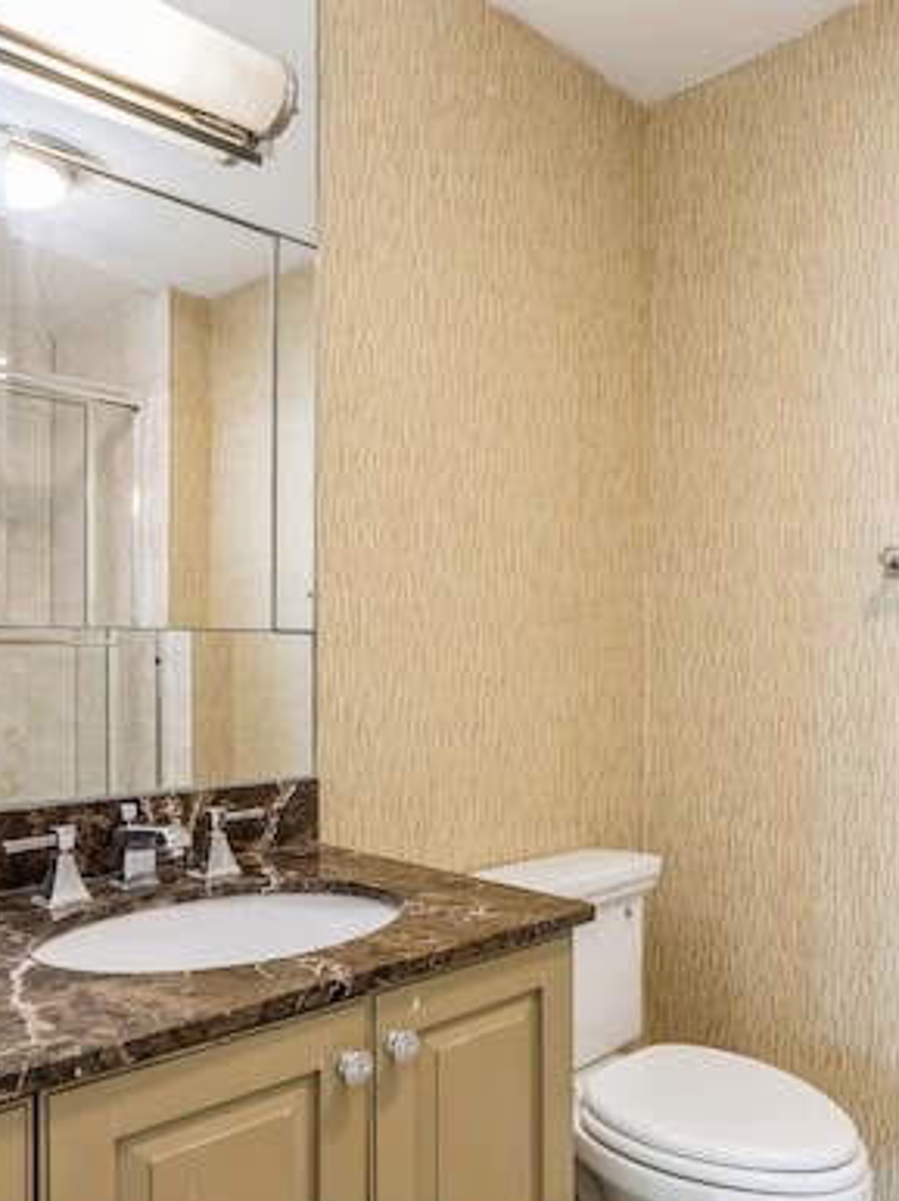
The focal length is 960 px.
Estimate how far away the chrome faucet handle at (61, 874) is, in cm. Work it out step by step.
Endpoints: (34, 834), (59, 916)
True size ~ 10.4 cm
Apparent size = sqrt((59 - 34)**2 + (916 - 834)**2) = 86 px
Depth = focal length * true size / apparent size = 960 * 10.4 / 86 = 116.1 cm
